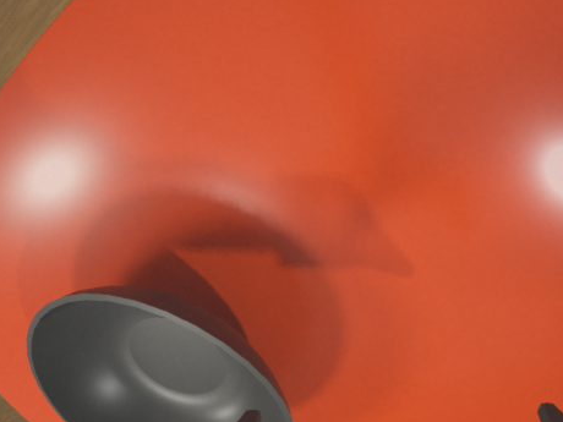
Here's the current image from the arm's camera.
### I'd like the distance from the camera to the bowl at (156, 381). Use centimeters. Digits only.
22.1

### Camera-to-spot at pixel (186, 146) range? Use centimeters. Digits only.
16.5

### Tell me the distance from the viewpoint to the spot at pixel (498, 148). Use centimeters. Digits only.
14.4

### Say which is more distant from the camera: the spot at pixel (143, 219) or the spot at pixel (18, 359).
spot at pixel (18, 359)

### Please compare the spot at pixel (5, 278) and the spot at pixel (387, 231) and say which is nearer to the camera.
spot at pixel (387, 231)

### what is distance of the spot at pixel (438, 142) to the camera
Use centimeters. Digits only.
14.7

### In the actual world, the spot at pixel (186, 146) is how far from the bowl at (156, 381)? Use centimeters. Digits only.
14.1

